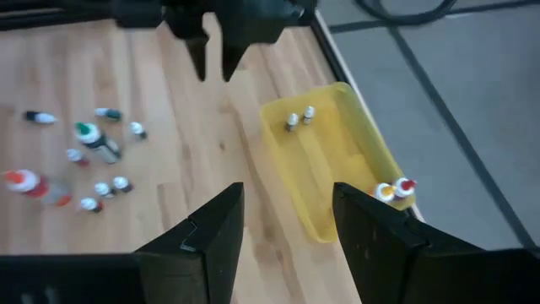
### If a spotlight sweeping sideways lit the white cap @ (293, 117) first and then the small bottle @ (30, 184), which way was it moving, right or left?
left

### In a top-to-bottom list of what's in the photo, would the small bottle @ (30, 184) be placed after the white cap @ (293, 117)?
yes

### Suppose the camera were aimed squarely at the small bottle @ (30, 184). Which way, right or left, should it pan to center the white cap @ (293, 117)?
right

